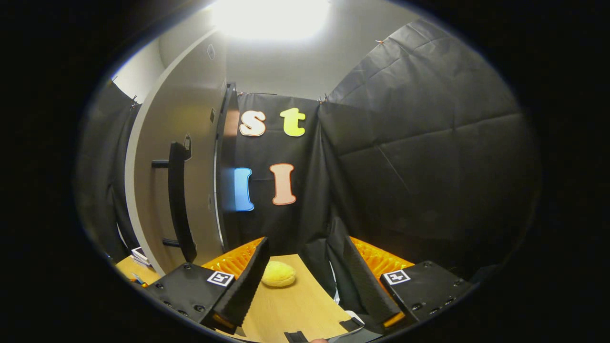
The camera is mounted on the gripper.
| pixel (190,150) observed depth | 21.7 cm |
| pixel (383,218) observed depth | 50.7 cm |
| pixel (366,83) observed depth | 54.1 cm |
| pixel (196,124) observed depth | 22.4 cm |
